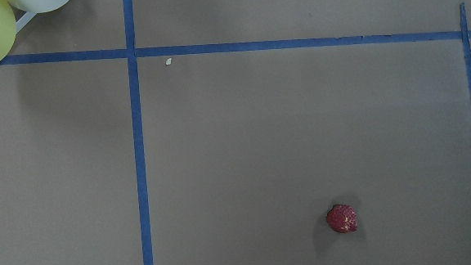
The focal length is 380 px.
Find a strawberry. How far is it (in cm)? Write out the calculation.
Pixel: (341, 217)
Edges: (341, 204), (341, 232)
Apparent size = 232 - 204 = 28 px
Real size ≈ 2.9 cm
Depth = focal length × real size / apparent size = 380 × 2.9 / 28 = 39.4 cm
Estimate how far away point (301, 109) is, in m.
0.43
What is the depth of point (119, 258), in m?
0.39
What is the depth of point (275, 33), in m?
0.43
